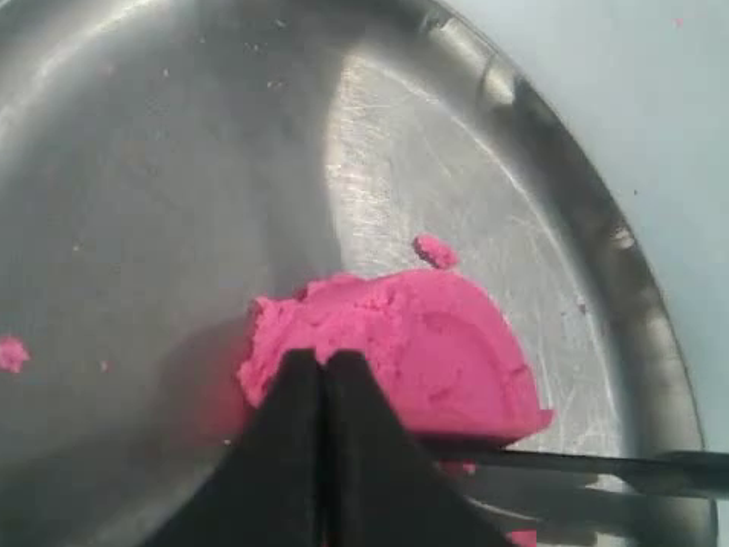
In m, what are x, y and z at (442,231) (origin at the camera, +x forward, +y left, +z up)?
(0.239, -0.025, 0.013)

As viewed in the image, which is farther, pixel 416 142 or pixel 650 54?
pixel 650 54

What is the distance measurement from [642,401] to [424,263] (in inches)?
3.76

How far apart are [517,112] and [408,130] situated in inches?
1.98

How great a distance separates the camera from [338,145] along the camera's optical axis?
22.2cm

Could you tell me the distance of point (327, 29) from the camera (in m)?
0.23

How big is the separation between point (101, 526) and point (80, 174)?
0.242 feet

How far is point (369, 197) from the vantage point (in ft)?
0.73

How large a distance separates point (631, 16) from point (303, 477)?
1.244ft

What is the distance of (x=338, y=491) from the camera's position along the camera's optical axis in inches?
3.30

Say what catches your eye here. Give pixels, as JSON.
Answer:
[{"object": "blade", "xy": [622, 469]}]

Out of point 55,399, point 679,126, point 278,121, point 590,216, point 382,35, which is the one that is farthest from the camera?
point 679,126

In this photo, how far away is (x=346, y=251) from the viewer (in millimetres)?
210

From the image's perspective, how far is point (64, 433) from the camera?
0.15 metres

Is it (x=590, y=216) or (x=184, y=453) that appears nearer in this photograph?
(x=184, y=453)

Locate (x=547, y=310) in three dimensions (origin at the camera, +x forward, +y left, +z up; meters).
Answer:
(0.260, -0.061, -0.012)

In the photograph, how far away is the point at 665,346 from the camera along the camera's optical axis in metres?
0.28

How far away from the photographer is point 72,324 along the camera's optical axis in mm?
155
